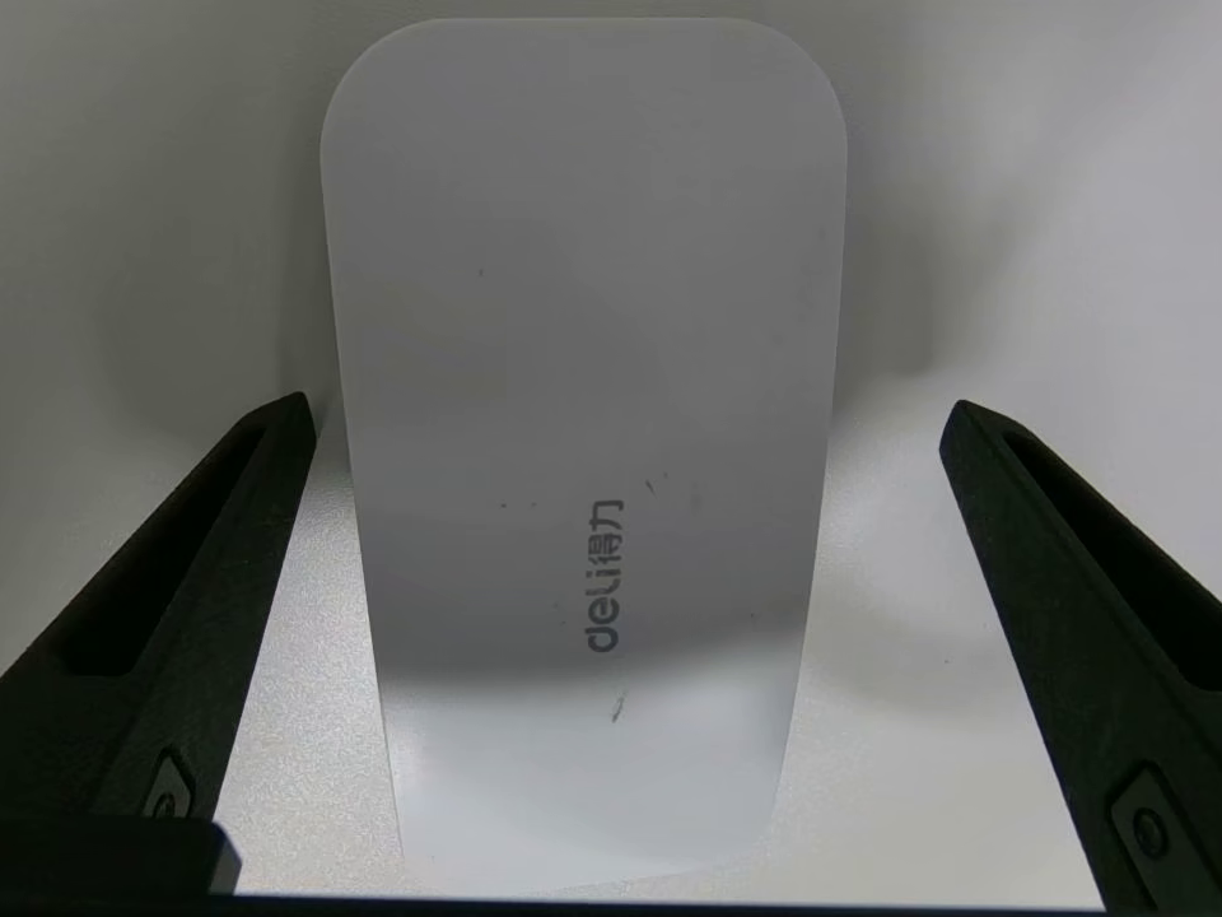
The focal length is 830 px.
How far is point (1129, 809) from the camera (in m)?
0.078
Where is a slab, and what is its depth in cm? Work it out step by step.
Pixel: (579, 383)
Opposite edges: (349, 456), (826, 450)
Span in pixels = sqrt((826 - 349)^2 + (456 - 450)^2) = 477 px
Physical span ≈ 5.8 cm
Depth = focal length * physical span / span in pixels = 830 * 5.8 / 477 = 10.1 cm
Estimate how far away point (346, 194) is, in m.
0.089
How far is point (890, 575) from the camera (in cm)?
15.3
